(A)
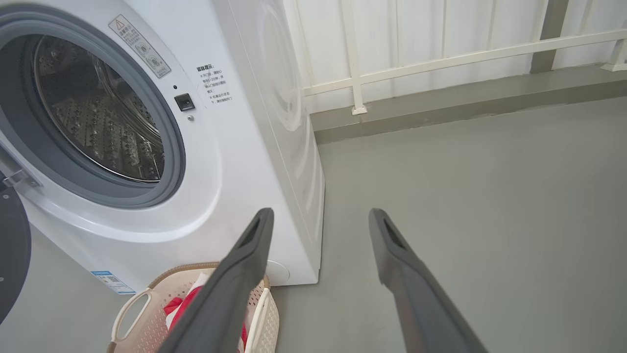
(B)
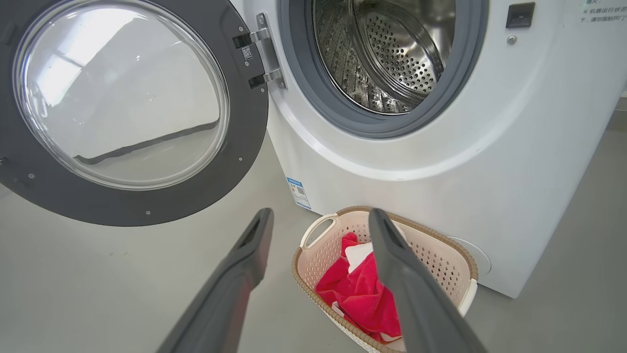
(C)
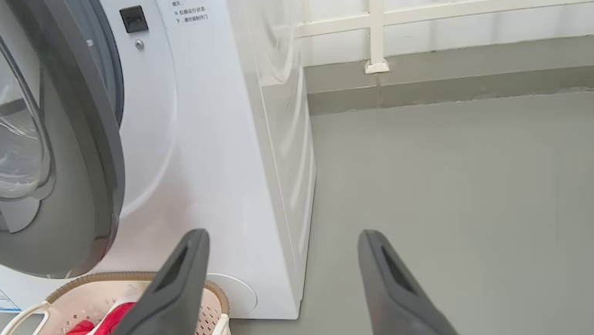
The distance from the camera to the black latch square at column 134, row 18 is thirty-six centimetres.
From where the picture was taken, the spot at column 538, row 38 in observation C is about one hundred thirty-three centimetres away.
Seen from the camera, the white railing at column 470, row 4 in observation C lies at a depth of one hundred twenty centimetres.
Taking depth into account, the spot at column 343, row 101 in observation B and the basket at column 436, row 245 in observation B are thirty-five centimetres apart.
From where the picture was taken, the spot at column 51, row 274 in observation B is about eighty-seven centimetres away.
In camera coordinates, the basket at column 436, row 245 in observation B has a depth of forty-five centimetres.
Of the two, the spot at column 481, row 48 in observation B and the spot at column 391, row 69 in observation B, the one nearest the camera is the spot at column 481, row 48 in observation B.
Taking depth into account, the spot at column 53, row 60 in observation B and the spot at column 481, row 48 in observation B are fifty-six centimetres apart.
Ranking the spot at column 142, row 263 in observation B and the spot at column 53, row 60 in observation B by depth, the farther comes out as the spot at column 142, row 263 in observation B.
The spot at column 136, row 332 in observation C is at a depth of seven centimetres.
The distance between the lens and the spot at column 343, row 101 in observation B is fifty-two centimetres.
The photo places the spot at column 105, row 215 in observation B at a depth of forty-two centimetres.
